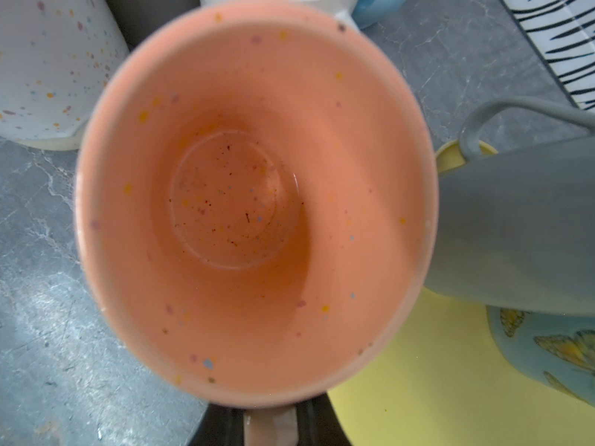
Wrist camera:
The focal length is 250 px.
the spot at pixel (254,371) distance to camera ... 6.6 cm
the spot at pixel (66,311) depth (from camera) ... 13.4 cm
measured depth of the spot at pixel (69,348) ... 13.2 cm
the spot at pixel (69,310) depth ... 13.5 cm
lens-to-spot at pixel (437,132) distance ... 20.5 cm
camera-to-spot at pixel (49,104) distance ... 9.9 cm
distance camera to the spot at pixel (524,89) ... 22.9 cm
